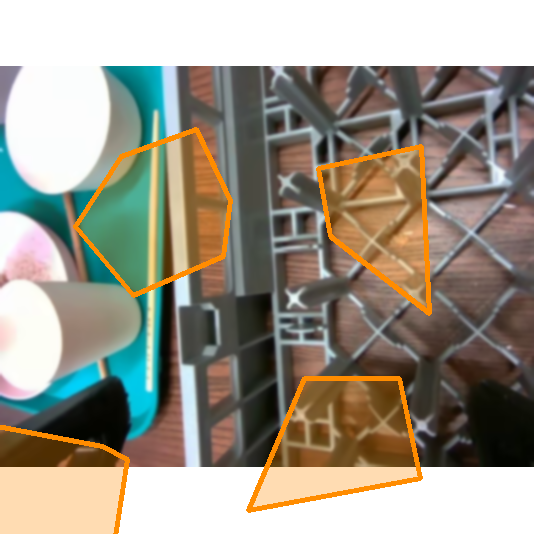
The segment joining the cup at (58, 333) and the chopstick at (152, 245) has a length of 4 inches.
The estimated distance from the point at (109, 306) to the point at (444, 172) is 10 inches.
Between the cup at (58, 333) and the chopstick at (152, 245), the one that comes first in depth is the cup.
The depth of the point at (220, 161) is 8 inches.
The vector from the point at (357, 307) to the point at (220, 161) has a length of 5 inches.
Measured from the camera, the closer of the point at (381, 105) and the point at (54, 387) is the point at (381, 105).
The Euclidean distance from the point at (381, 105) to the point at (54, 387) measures 16 inches.
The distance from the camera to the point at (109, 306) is 12 inches.
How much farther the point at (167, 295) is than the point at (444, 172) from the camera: 4 inches.
